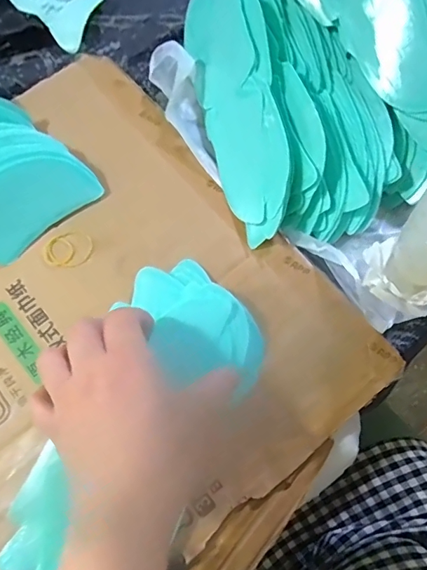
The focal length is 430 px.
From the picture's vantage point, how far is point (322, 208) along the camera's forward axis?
352 millimetres

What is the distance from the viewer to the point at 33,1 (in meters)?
0.49

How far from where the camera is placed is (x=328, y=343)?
331 millimetres

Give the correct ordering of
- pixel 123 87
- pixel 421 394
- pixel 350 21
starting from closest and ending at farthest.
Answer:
1. pixel 350 21
2. pixel 123 87
3. pixel 421 394

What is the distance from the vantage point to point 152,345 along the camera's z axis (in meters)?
0.31

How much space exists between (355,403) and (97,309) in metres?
0.21

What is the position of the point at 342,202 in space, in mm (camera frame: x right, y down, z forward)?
(104, -65, 351)

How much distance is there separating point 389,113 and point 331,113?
47 mm

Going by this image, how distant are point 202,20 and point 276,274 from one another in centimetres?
24.9

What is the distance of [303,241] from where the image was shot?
35.8cm

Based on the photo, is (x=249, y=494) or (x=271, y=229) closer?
(x=249, y=494)

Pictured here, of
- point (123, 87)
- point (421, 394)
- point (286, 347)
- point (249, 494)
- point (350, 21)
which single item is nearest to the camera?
point (249, 494)

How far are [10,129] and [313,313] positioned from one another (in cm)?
29.2

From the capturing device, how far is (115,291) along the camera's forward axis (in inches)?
14.16

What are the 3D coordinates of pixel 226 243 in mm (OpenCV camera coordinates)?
(12, -33, 370)

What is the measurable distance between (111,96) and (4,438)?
0.31 m

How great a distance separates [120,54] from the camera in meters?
0.47

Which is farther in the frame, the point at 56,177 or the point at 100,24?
the point at 100,24

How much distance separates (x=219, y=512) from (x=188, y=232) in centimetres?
22.2

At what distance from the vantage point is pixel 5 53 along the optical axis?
48.3cm

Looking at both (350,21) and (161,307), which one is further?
(350,21)

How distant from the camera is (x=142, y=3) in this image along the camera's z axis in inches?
19.62

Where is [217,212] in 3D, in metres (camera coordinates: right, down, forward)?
(0.005, -0.060, 0.381)
